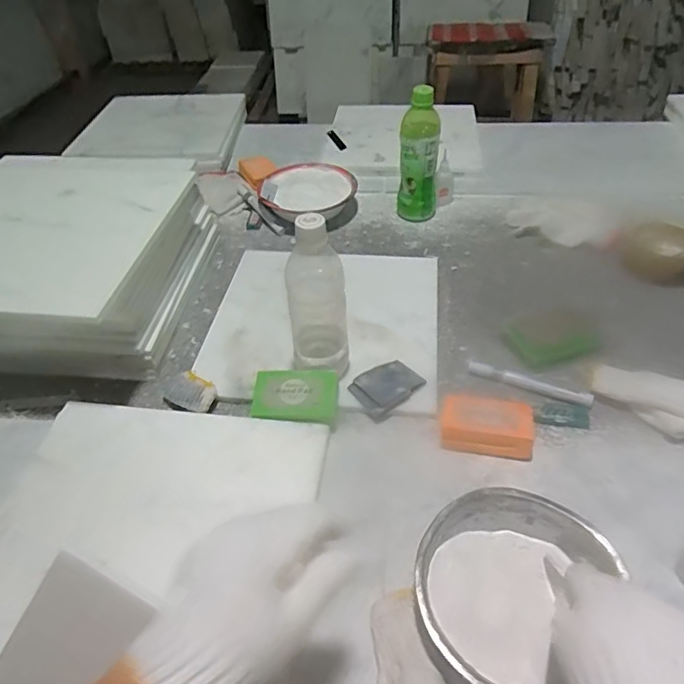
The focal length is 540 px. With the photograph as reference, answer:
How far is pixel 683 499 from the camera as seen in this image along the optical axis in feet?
1.66

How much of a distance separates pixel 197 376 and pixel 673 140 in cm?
100.1

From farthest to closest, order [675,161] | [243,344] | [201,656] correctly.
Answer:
[675,161] > [243,344] > [201,656]

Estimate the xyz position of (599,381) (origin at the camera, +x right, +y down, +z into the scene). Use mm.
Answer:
(297, 45, 619)

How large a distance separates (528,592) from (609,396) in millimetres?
259

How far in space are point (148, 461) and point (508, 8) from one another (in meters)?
2.61

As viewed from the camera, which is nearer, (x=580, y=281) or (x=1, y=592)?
(x=1, y=592)

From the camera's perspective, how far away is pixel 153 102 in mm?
1097

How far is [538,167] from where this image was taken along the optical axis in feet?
3.33

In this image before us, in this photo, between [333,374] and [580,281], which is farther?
[580,281]

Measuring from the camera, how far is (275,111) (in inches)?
107.39

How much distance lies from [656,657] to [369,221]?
0.71m

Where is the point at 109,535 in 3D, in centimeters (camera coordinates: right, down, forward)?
(-21.8, 18.1, 50.4)

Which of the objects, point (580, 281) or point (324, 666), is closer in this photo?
point (324, 666)

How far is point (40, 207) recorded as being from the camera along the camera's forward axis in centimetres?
65.8

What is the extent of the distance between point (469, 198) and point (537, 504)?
631mm

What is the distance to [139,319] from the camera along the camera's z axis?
632 millimetres

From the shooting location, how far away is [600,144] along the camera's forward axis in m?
1.06

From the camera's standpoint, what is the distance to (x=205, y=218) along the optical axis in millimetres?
823

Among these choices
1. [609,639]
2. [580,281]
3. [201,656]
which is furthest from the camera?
[580,281]

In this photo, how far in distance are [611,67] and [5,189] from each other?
261.5cm

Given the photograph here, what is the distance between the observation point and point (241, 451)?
22.21 inches

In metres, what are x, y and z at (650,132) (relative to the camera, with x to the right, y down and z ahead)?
(0.617, -0.419, 1.074)
